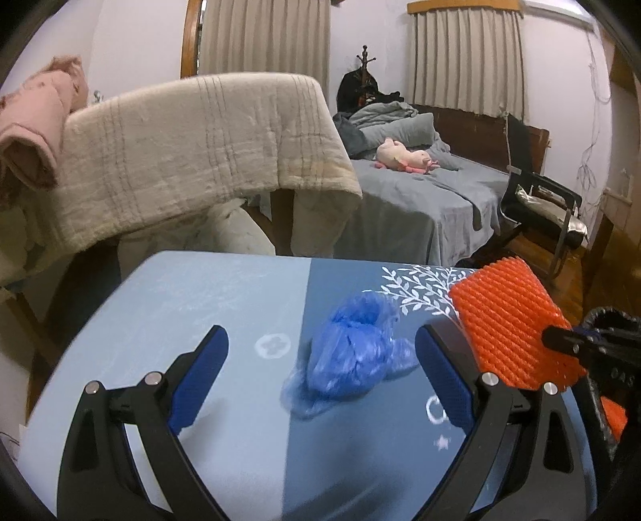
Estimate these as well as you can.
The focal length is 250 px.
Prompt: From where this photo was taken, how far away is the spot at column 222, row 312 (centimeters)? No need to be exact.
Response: 24

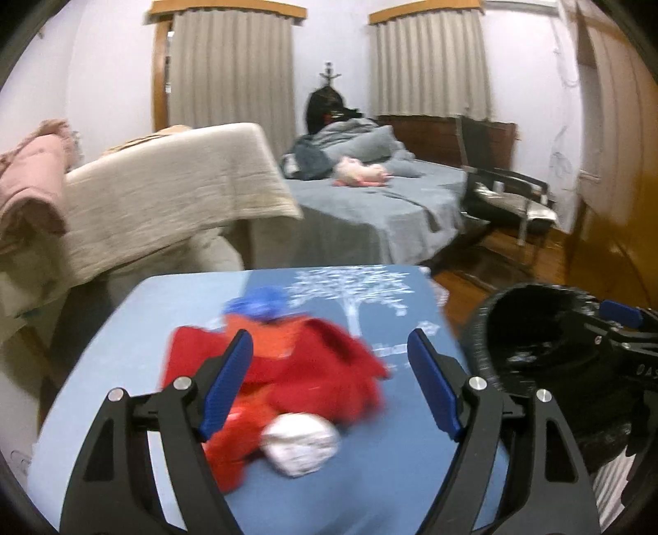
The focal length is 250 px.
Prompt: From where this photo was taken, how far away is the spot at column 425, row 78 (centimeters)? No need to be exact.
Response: 210

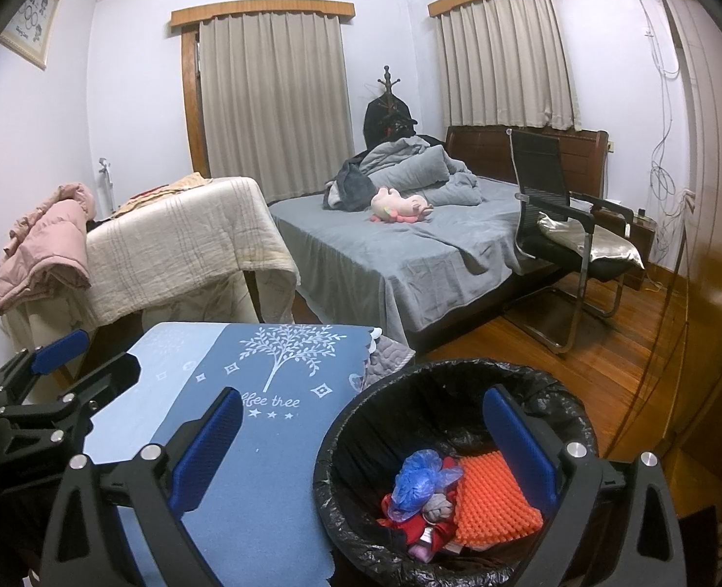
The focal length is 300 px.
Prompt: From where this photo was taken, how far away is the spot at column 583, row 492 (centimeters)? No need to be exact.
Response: 5

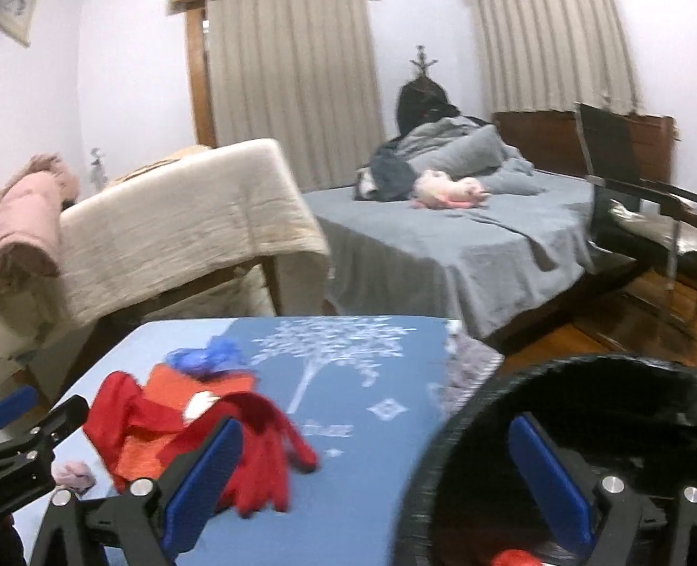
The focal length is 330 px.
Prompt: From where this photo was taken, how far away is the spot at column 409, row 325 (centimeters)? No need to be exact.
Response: 42

